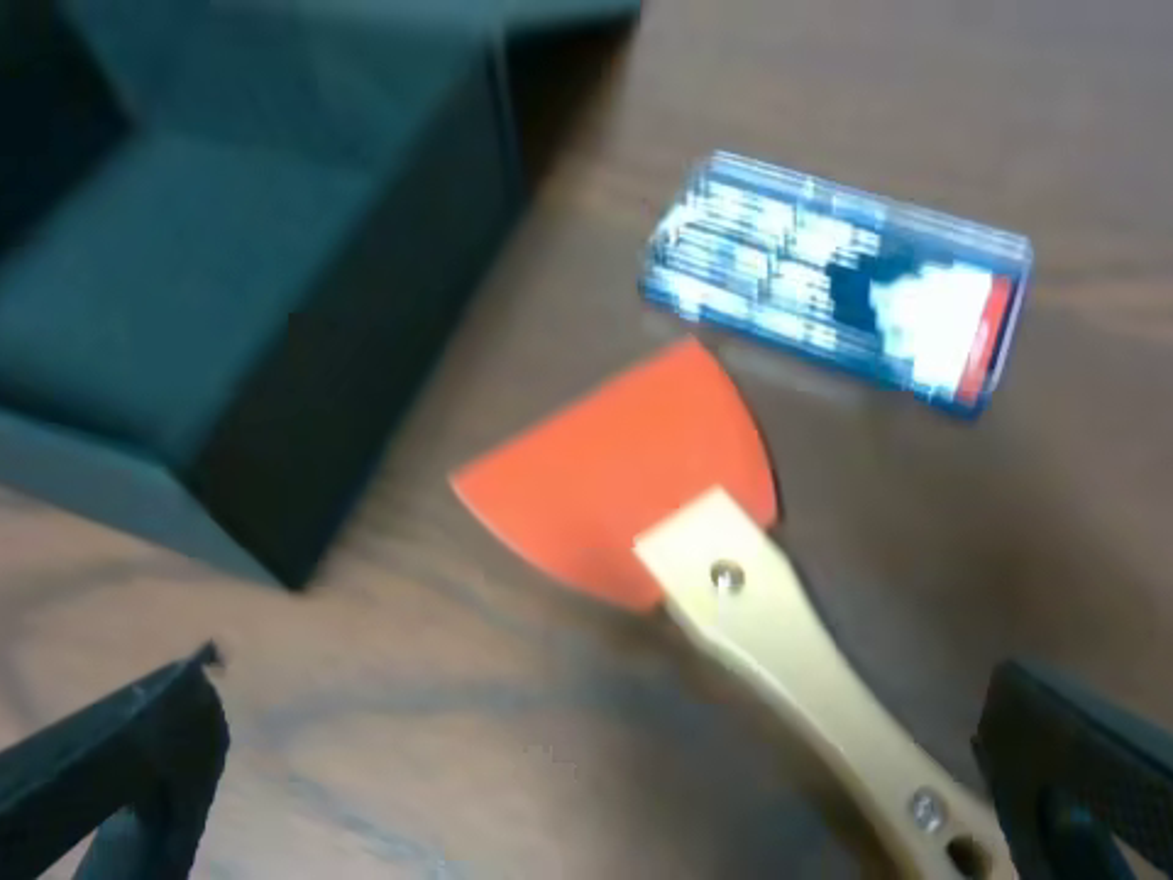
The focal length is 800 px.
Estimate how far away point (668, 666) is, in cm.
22.7
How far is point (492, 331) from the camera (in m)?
0.294
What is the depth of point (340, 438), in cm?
23.2
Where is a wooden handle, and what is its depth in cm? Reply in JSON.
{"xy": [788, 656], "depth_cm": 21.4}
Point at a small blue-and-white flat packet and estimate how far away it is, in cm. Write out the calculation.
Position in the image: (834, 277)
Opposite edges: (658, 223), (1013, 334)
Size in the image = √((1013 - 658)² + (334 - 223)²) = 372 px
True size ≈ 13.6 cm
Depth = focal length · true size / size in the image = 800 · 13.6 / 372 = 29.2 cm
